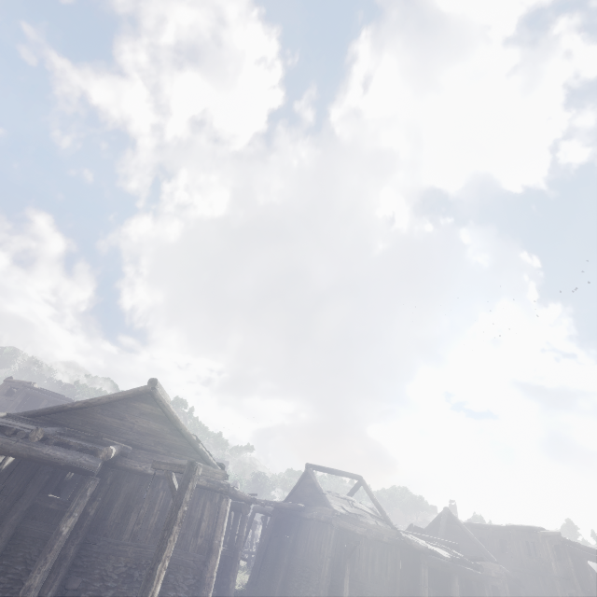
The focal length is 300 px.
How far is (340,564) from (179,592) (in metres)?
11.0

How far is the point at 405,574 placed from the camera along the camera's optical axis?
18.9m

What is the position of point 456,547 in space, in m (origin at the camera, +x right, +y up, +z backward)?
(10.88, -17.11, -20.55)

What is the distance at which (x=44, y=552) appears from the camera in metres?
8.53

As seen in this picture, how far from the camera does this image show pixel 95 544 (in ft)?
34.5

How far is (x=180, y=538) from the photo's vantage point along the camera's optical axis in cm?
1141

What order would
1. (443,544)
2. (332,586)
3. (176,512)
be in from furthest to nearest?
1. (443,544)
2. (332,586)
3. (176,512)

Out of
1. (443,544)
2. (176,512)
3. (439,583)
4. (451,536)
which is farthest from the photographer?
(451,536)

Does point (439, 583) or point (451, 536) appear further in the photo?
point (451, 536)

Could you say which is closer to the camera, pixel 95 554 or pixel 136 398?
pixel 95 554

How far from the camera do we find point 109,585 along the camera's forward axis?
10.1m

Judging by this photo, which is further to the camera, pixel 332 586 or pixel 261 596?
pixel 261 596

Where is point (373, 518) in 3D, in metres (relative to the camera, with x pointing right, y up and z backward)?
(5.16, -15.09, -20.50)

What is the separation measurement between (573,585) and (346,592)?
69.2 ft

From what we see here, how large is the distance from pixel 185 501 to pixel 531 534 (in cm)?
3186

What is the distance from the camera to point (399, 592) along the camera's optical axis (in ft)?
59.4

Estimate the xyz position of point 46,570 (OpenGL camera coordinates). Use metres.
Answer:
(-7.07, -7.62, -8.37)

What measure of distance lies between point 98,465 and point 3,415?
15.9ft

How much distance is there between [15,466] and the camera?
10.9 meters

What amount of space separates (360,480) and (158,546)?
22.3 meters

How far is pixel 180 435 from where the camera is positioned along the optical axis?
13328 mm

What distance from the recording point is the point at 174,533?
6801 millimetres

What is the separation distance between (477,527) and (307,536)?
1950 cm
